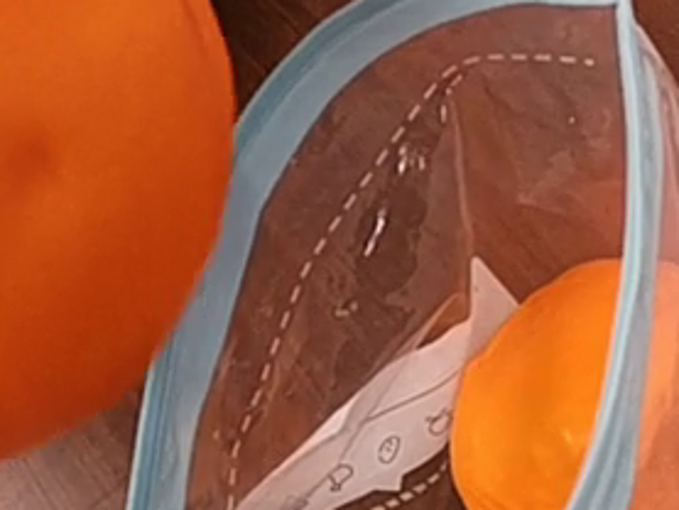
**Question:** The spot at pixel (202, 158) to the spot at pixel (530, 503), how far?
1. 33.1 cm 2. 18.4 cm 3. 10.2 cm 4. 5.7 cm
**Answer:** 3.

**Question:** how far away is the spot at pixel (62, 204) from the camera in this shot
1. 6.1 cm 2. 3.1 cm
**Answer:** 1.

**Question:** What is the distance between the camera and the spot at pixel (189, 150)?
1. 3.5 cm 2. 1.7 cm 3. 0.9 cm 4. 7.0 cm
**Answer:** 4.

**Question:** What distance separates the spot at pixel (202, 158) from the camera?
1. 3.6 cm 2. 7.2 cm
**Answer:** 2.

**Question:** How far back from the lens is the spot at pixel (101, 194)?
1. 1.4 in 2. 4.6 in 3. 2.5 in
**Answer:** 3.

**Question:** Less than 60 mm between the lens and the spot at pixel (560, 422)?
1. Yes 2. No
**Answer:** 2.

